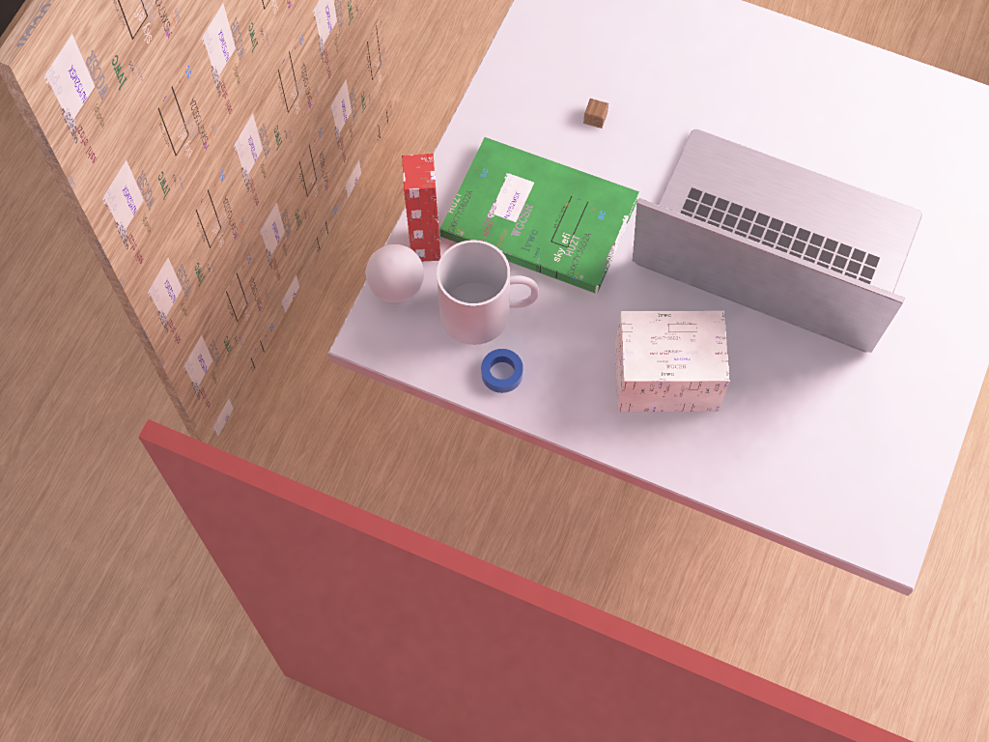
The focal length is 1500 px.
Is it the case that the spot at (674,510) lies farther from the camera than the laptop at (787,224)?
Yes.
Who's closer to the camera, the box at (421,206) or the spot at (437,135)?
The box at (421,206).
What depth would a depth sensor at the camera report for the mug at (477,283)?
1.96 meters.
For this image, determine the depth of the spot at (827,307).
1.83 meters.
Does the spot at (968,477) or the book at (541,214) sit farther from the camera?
The spot at (968,477).
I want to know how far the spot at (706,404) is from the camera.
1.87 meters.
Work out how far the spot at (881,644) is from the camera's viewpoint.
2.46 meters.
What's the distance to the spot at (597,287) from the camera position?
1.94 meters.
